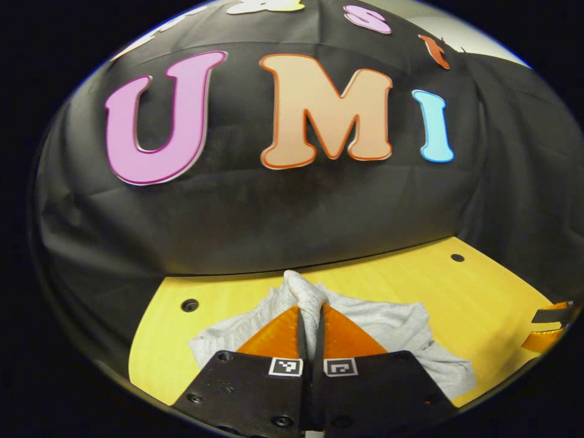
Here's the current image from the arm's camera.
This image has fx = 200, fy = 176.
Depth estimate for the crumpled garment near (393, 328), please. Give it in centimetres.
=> About 27.0 centimetres
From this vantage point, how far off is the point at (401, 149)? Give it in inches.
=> About 16.3 inches
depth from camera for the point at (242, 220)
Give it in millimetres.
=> About 429 millimetres
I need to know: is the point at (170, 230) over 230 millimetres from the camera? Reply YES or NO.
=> YES
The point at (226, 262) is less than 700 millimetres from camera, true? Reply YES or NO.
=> YES
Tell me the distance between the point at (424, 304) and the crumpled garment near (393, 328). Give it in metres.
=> About 0.135 metres
